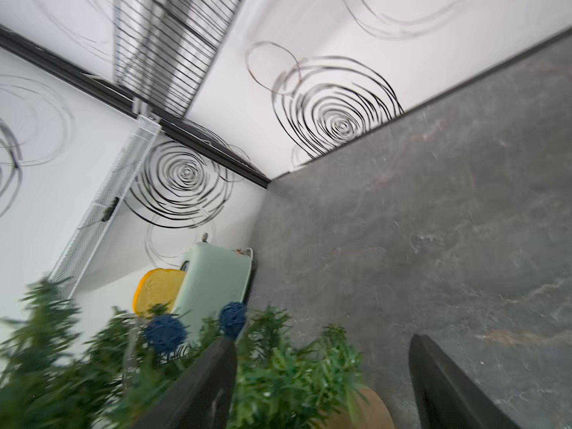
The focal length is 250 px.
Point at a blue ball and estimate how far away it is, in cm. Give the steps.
Pixel: (166, 333)
Edges: (151, 319), (177, 346)
Span in the image = √((177 − 151)² + (346 − 319)²) = 37 px
Physical span ≈ 3.0 cm
Distance from the camera = focal length × physical span / span in the image = 250 × 3.0 / 37 = 20.3 cm
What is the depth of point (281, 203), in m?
0.731
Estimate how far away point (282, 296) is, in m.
0.539
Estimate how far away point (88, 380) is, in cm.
16.3
